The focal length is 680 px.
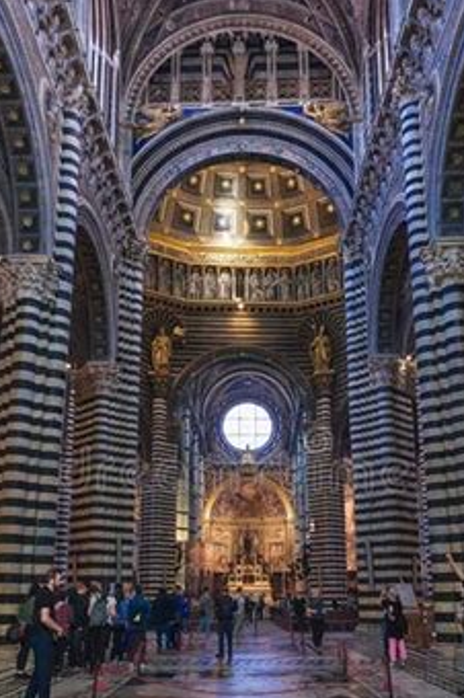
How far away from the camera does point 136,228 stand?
2679cm

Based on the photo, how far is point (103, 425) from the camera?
2207cm

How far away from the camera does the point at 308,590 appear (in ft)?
119

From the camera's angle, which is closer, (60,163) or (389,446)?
(60,163)

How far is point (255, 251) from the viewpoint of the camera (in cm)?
4024

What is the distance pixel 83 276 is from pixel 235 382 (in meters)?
28.0

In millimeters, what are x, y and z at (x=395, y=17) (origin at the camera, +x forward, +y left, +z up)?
(20207, -4466, 8795)

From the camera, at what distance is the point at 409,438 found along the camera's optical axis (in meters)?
22.1

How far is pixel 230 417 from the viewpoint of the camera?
2017 inches

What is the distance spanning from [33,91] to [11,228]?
2.99m

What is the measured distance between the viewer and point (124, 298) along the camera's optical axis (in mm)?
25514

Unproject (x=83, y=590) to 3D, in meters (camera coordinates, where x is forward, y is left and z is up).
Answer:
(14.54, 3.31, -5.39)

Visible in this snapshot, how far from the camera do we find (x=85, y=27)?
21010 millimetres

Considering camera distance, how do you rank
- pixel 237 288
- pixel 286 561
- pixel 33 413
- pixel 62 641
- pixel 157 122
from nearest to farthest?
pixel 62 641
pixel 33 413
pixel 157 122
pixel 237 288
pixel 286 561

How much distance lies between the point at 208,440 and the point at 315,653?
109 feet

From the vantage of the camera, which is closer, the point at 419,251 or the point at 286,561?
the point at 419,251

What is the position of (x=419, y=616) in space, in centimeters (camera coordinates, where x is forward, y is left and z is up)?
(1668, -487, -695)

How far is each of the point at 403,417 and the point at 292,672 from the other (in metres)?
11.9

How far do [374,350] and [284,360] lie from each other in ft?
56.7

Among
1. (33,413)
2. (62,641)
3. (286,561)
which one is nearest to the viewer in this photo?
(62,641)

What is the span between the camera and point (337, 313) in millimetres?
38414

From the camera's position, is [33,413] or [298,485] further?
[298,485]

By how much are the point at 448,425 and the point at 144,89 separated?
825 inches
